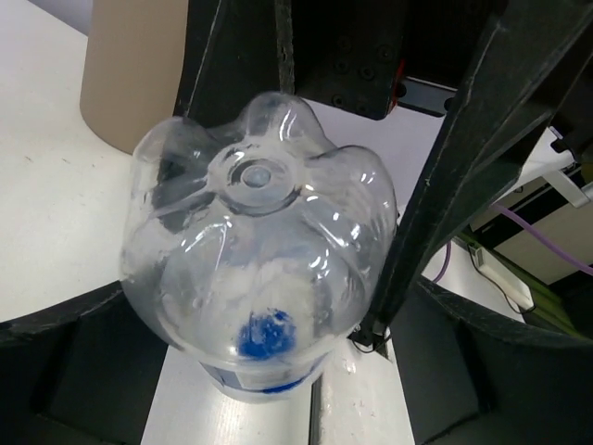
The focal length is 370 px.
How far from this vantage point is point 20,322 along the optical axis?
80 mm

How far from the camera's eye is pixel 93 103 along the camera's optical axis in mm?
458

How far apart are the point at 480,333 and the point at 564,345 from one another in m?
0.015

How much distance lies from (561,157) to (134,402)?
0.444 metres

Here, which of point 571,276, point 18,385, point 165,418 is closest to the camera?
point 18,385

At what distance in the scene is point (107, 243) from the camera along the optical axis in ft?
1.317

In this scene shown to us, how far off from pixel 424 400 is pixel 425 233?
0.165 ft

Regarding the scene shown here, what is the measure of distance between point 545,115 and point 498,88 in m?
0.049

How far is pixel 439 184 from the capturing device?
0.081 meters

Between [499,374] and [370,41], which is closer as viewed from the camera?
[499,374]

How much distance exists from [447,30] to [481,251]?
3.165 feet

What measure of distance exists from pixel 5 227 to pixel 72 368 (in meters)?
0.363

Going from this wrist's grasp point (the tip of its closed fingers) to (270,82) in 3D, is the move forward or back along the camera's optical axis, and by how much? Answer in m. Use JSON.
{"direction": "back", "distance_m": 0.018}

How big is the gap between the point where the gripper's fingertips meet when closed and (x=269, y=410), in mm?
305

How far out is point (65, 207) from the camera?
39.8cm

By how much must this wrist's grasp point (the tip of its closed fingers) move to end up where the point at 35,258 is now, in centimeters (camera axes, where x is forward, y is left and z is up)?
(20.0, 24.7, -1.5)

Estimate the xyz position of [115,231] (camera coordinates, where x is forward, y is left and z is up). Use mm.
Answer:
(415, 208, -6)

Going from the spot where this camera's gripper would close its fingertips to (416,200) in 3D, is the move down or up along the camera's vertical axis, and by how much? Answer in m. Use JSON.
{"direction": "up", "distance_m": 0.022}

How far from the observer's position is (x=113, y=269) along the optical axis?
38.7 centimetres

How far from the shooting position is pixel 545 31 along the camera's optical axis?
0.071 meters

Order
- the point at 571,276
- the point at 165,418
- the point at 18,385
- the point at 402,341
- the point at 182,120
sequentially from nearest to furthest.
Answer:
the point at 18,385 < the point at 182,120 < the point at 402,341 < the point at 165,418 < the point at 571,276

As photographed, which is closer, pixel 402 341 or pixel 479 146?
pixel 479 146

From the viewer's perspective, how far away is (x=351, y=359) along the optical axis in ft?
1.627

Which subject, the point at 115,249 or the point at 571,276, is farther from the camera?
the point at 571,276

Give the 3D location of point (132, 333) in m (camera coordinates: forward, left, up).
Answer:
(0.105, 0.048, -0.031)

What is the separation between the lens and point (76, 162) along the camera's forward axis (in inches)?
17.32

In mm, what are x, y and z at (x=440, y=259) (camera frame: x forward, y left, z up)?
(813, -323, -75)
